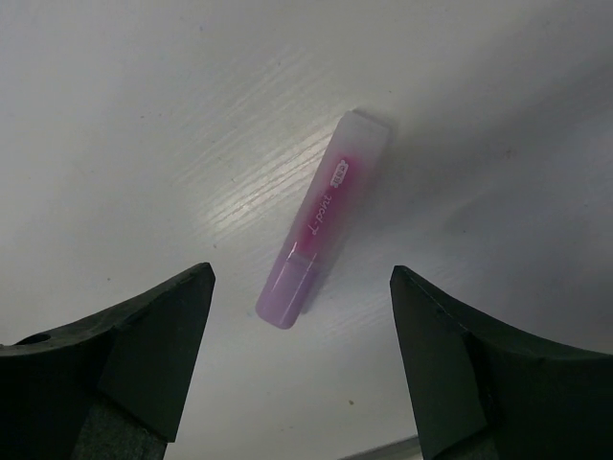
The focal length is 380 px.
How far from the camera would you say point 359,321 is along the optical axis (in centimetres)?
20.7

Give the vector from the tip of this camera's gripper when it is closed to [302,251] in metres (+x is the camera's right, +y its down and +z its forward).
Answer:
(-0.001, -0.007, 0.043)

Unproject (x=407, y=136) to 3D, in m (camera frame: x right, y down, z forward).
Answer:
(0.043, -0.042, 0.174)

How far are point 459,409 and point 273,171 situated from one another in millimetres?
145

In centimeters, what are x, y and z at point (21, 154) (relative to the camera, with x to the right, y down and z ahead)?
(-19.1, -4.7, 24.2)

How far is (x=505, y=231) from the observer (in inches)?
6.83

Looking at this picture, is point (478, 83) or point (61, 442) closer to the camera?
point (61, 442)

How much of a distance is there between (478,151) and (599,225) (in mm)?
61

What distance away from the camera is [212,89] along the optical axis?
194mm

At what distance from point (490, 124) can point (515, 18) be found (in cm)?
4.2

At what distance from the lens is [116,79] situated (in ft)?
0.680

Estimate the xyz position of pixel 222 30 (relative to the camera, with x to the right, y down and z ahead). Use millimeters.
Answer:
(-46, -97, 184)

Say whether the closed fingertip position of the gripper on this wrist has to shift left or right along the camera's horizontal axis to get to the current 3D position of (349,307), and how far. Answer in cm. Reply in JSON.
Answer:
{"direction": "right", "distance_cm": 2.4}

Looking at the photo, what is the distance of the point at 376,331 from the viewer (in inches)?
8.09

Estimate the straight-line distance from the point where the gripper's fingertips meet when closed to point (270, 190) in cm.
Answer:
6.6

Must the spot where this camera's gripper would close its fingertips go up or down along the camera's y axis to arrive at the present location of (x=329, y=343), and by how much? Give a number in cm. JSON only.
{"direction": "down", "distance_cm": 4.8}

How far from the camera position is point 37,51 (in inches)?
8.53

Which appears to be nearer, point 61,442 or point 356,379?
point 61,442

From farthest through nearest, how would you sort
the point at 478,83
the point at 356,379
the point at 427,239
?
the point at 356,379 → the point at 427,239 → the point at 478,83

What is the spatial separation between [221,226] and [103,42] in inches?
4.68

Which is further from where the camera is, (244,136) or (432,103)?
(244,136)

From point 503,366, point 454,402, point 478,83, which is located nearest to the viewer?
point 503,366

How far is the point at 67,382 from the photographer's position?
2.56 inches

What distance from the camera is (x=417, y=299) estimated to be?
112mm

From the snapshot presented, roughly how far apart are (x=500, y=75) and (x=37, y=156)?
26.9cm

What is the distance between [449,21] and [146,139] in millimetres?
167

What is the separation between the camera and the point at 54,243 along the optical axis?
0.837 ft
